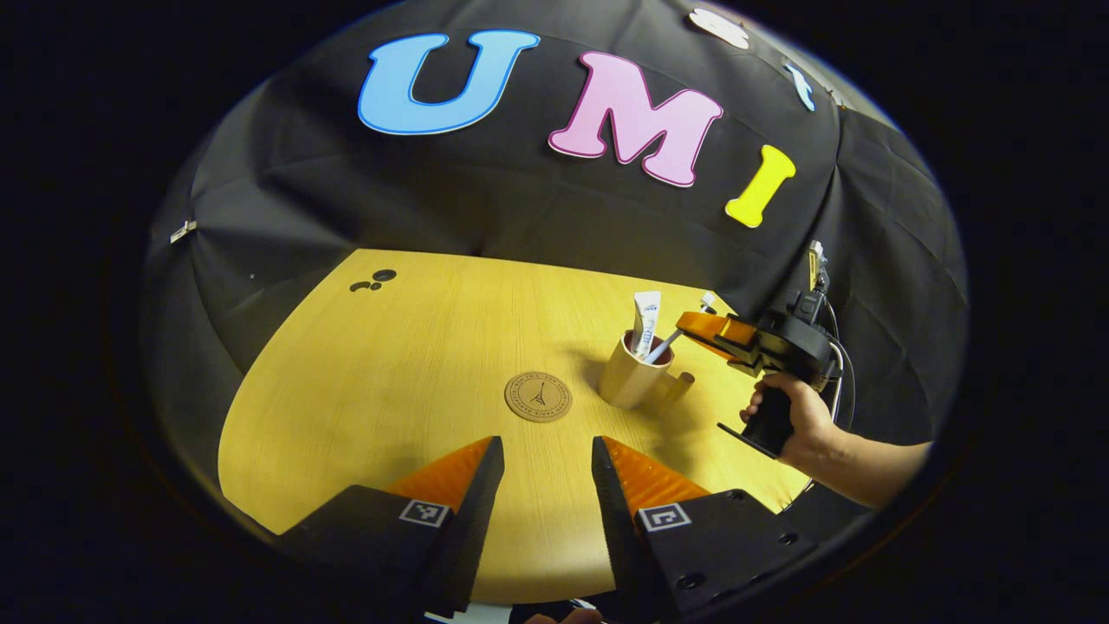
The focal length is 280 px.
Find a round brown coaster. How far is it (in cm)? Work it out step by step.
Location: (538, 396)
Edges: (504, 396), (571, 396)
Size in the image = 571 − 504 = 67 px
Actual size ≈ 9.3 cm
Distance = focal length × actual size ÷ size in the image = 280 × 9.3 ÷ 67 = 38.9 cm
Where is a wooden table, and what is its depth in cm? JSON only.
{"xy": [390, 373], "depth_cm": 33.5}
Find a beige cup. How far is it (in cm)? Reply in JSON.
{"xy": [635, 371], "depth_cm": 33.6}
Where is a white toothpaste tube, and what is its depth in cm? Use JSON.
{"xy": [645, 321], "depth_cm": 32.8}
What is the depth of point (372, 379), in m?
0.318
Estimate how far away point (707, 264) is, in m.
0.718
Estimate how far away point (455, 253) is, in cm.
64.6
